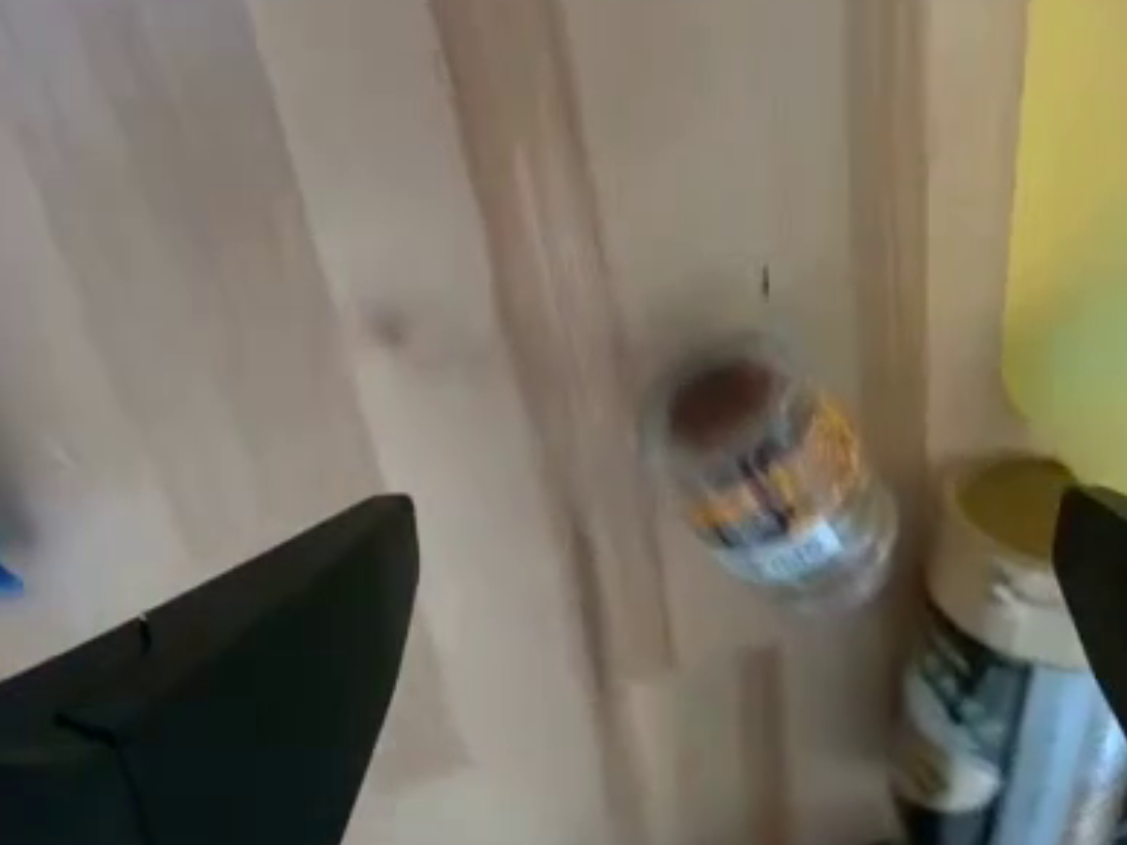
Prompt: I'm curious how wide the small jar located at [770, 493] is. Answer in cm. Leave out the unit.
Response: 4.0

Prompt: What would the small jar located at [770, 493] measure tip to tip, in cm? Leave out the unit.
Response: 6.6

